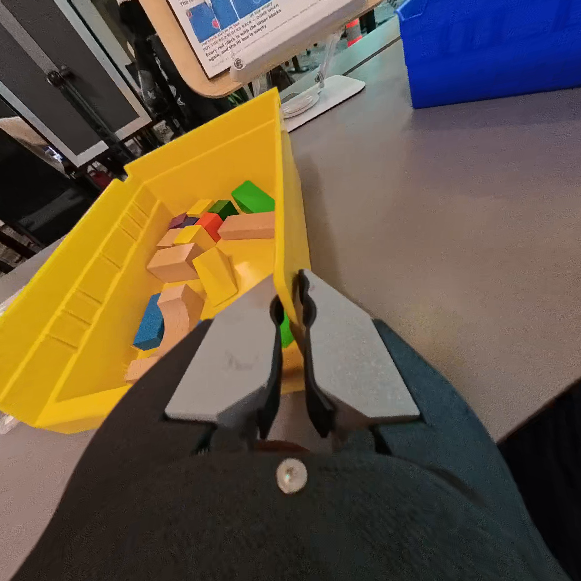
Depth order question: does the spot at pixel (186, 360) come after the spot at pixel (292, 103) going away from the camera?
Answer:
no
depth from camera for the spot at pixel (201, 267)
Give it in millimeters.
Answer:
253
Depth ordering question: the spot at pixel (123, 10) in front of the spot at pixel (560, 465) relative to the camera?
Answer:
no
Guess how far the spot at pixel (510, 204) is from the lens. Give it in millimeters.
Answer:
200
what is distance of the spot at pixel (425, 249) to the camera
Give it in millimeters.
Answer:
207
